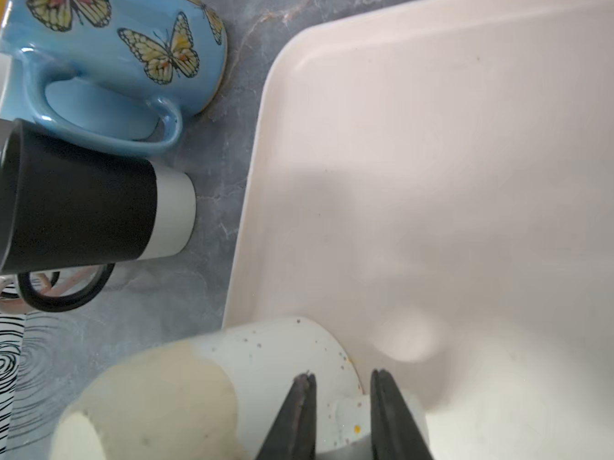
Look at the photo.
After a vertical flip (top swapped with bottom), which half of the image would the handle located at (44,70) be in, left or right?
left

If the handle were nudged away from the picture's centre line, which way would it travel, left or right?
left

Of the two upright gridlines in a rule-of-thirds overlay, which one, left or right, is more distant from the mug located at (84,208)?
right

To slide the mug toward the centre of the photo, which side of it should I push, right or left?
left

